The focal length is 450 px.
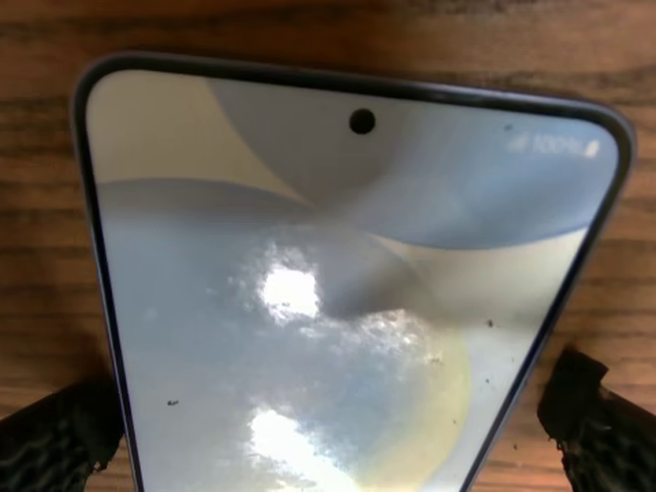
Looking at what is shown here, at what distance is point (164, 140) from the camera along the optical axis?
0.213 feet

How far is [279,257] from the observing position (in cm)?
7.4

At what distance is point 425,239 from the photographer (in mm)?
74

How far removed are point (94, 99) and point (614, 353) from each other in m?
0.107

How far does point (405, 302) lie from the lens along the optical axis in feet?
0.260

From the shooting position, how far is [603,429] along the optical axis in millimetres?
79

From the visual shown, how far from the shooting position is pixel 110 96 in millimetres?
62

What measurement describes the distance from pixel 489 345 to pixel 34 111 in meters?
0.087

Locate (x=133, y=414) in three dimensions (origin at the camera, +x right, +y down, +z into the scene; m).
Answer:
(-0.042, 0.036, 0.093)

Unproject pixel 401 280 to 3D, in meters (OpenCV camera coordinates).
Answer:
(0.013, 0.006, 0.077)

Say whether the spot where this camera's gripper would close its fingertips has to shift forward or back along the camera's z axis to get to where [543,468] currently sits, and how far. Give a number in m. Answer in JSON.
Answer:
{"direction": "forward", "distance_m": 0.018}

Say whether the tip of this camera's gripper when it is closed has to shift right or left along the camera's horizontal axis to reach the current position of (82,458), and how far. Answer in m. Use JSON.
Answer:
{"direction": "left", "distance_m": 0.044}

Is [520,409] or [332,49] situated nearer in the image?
[332,49]

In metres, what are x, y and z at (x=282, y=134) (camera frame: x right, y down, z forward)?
(-0.007, -0.016, 0.065)

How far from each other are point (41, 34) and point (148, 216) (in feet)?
0.094

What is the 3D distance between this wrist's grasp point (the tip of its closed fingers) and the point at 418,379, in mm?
24

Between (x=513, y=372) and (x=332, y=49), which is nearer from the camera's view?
(x=332, y=49)

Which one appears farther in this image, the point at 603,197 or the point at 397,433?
the point at 397,433

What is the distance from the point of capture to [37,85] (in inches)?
2.46

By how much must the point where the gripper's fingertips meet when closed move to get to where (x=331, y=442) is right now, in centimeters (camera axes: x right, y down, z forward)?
(0.4, 0.9, 0.1)

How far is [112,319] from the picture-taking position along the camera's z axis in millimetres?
82

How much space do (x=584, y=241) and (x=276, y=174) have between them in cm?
5.3

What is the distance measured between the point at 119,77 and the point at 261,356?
0.173 feet

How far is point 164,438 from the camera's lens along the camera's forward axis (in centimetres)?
9.6

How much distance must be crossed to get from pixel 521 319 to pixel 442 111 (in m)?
0.043
